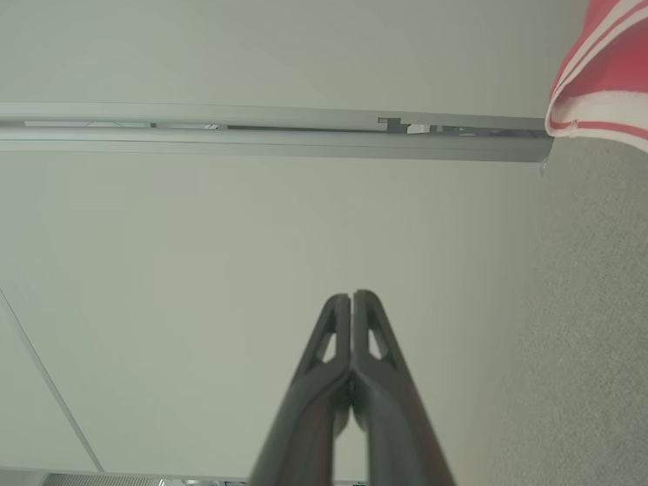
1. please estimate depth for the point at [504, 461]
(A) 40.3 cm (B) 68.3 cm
A
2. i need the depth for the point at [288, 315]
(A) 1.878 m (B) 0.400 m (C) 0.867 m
C
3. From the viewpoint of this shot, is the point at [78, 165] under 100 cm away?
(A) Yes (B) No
A
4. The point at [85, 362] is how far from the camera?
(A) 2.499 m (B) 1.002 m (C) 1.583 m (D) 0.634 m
B
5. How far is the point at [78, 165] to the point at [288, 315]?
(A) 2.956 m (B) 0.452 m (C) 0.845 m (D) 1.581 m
B
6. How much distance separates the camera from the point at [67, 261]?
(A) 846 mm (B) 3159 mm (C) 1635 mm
A
